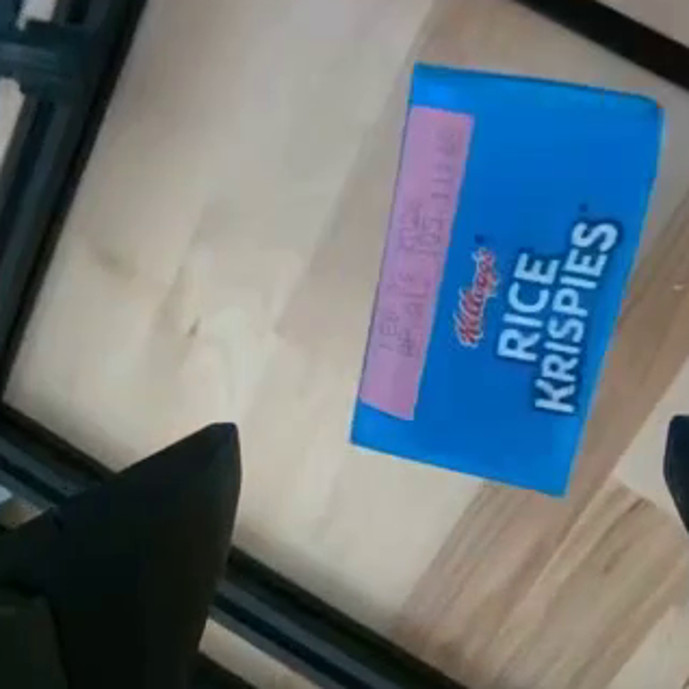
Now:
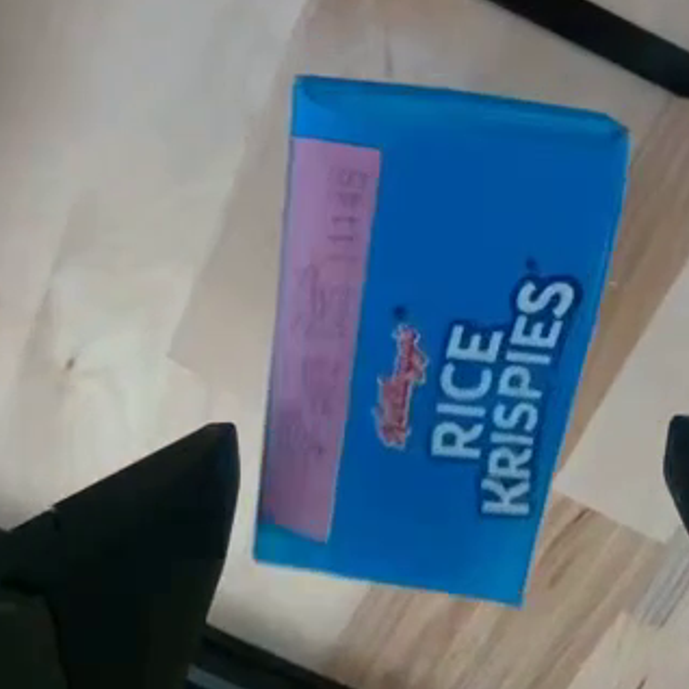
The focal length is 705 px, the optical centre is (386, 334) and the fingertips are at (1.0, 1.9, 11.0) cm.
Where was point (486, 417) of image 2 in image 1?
[542, 328]
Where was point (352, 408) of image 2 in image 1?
[438, 311]
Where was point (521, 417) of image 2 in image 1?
[570, 330]
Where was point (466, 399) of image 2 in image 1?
[527, 312]
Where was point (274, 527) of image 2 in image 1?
[371, 409]
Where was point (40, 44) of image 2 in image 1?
[198, 61]
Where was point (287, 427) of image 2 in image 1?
[386, 328]
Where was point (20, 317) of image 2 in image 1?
[156, 288]
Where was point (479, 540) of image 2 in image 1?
[530, 431]
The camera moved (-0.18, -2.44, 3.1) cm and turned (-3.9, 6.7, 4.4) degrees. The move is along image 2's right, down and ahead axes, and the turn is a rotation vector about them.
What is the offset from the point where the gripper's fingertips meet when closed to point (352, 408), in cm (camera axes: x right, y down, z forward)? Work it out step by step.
Match in image 1: (438, 311)
Lens distortion: small
With the camera's turn undone = (438, 311) rotated by (3.9, -6.7, -4.4) degrees = (352, 262)
Parallax in y = 262 - 408 = -146 px
Pixels from centre = 262 - 334 = -72 px
Depth = (focal length · move down - pixels from centre · move ahead) / parallax = (705 · (-2.44) - (-72) · 3.1) / (-146) = (-1720.2 - (-223.2)) / (-146) = -1497 / (-146) = 10.3 cm
Right of the camera = (x - centre x) · depth / focal length = (352 - 386) · 10.3 / 705 = -0.5 cm
Down from the camera = (y - centre y) · depth / focal length = (408 - 334) · 10.3 / 705 = 1.1 cm
From the fingertips = (right, down, depth) - fingertips = (-0.5, 1.1, 10.3) - (1.0, 1.9, 11.0) = (-1.5, -0.8, -0.7) cm
Between the fingers? maybe
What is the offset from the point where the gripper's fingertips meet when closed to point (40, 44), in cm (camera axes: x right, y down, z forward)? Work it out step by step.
Match in image 1: (198, 61)
Lens distortion: small
With the camera's turn undone = (198, 61) rotated by (3.9, -6.7, -4.4) degrees = (75, 11)
Parallax in x = 75 - 40 = 35 px
Pixels from centre = 75 - 386 = -311 px
Depth = (focal length · move right - pixels from centre · move ahead) / parallax = (705 · (-0.18) - (-311) · 3.1) / 35 = (-126.9 - (-964.1)) / 35 = 837.2 / 35 = 23.9 cm
Right of the camera ≈ -11.9 cm
Down from the camera ≈ -10.0 cm
From the fingertips = (right, down, depth) - fingertips = (-11.9, -10.0, 23.9) - (1.0, 1.9, 11.0) = (-12.9, -11.9, 12.9) cm
Between the fingers? no
